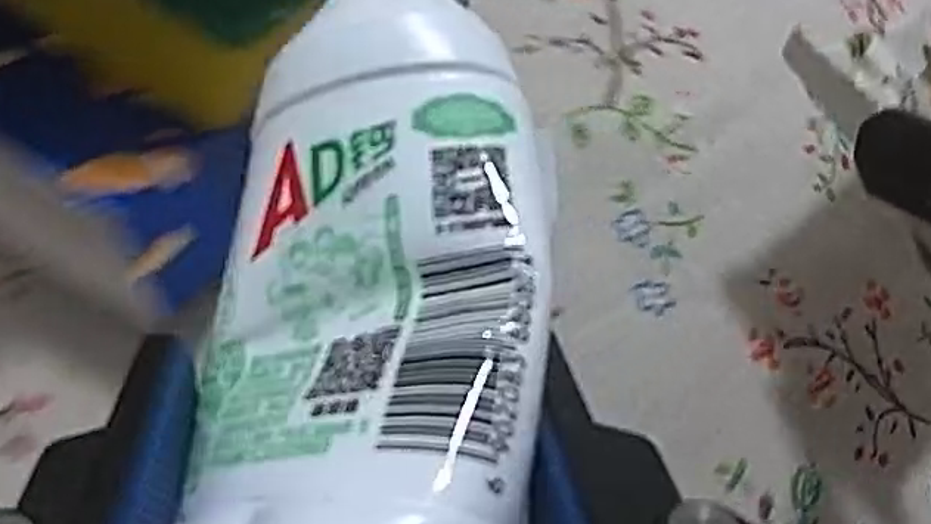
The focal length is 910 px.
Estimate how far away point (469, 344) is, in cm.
9.9
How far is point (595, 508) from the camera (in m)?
0.080
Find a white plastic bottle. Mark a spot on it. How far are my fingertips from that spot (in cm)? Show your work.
Where the fingertips would meet: at (342, 372), depth: about 13.1 cm
White plastic bottle: at (378, 341), depth: about 10.0 cm
Ahead = object depth - fingertip depth = 10.0 - 13.1 = -3.1 cm
Right of the fingertips: about 0.4 cm
Down from the fingertips: about -1.2 cm
Straight-line distance = sqrt(ahead^2 + right^2 + down^2) = sqrt((-3.1)^2 + 0.4^2 + (-1.2)^2) = 3.3 cm
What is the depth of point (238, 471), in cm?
9.2
